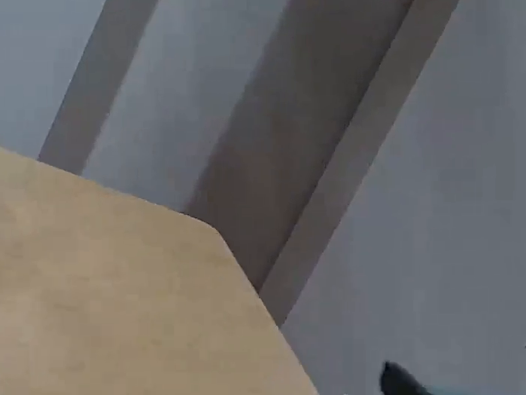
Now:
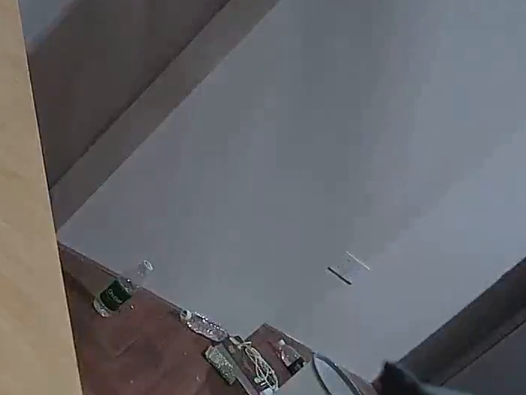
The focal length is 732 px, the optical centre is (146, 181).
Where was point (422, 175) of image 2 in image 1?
out of view
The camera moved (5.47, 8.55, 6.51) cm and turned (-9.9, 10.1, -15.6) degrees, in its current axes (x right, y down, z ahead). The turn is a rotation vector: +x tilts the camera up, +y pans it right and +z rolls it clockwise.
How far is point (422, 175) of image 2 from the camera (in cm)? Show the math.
Match in image 1: out of view, so can't triangulate
Estimated depth ≈ 229.5 cm
